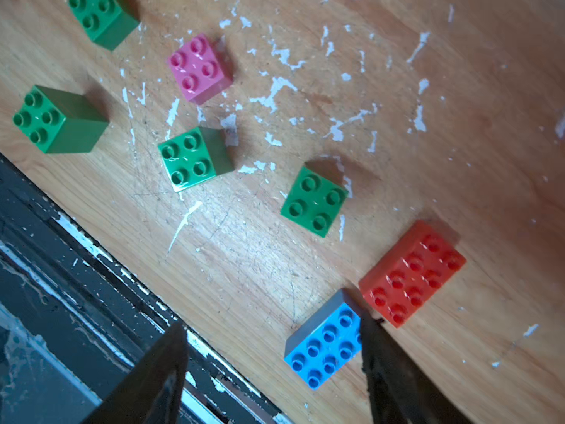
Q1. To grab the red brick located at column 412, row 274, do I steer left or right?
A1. right

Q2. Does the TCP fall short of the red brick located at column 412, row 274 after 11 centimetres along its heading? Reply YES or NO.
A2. NO

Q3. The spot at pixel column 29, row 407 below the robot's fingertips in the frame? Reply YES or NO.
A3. YES

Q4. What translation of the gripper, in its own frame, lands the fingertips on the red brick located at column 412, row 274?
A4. 9.0 centimetres to the right, then 3.6 centimetres down, then 6.8 centimetres forward

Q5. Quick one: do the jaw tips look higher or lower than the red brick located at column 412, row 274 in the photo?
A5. lower

